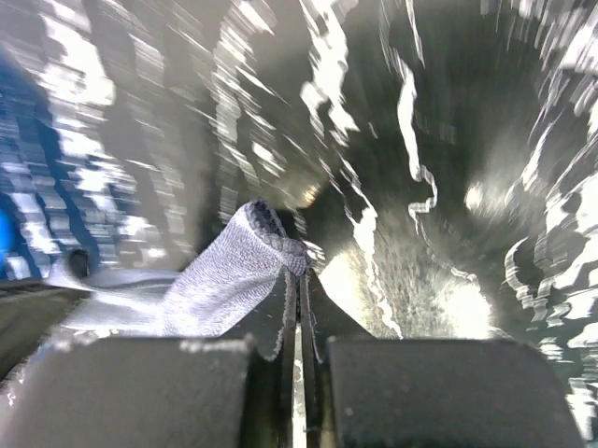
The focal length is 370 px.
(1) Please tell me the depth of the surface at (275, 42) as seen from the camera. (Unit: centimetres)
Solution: 22.0
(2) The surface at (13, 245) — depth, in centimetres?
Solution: 37.2
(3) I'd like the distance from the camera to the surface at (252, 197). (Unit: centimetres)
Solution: 25.4
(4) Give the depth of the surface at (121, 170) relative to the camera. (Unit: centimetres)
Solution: 29.2
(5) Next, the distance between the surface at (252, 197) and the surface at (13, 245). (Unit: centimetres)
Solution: 29.1
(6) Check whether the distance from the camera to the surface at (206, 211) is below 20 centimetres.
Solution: no
